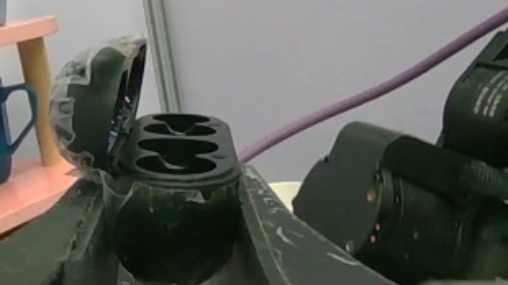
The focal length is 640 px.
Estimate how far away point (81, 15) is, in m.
0.977
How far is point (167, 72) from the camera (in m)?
1.101
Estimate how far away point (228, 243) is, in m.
0.119
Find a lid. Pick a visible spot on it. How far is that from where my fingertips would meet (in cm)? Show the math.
Where the fingertips would meet: at (172, 179), depth ≈ 14.9 cm
Lid: at (97, 89), depth ≈ 11.4 cm
Ahead = object depth − fingertip depth = 11.4 − 14.9 = -3.5 cm
Right of the fingertips ≈ -1.3 cm
Down from the fingertips ≈ -2.1 cm
Distance = √(ahead² + right² + down²) = √((-3.5)² + (-1.3)² + (-2.1)²) = 4.3 cm
